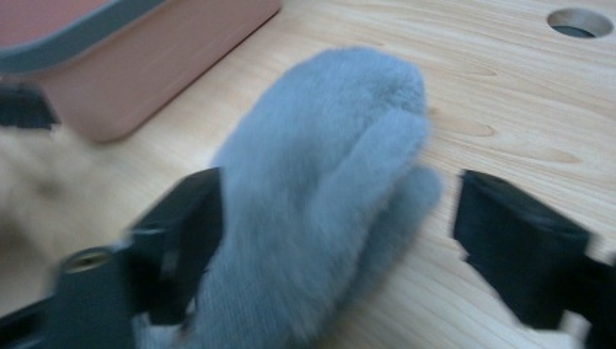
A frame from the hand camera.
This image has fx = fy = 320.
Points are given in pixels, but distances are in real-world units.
Pixel (x=99, y=135) lies at a distance from pixel (x=163, y=159) of about 2 inches.
Pixel (x=60, y=143) has a depth from the camera of 10 inches.
A straight line from pixel (x=532, y=157) to pixel (x=103, y=211) would be 11 inches long.
The image puts pixel (x=163, y=159) at a depth of 9 inches.
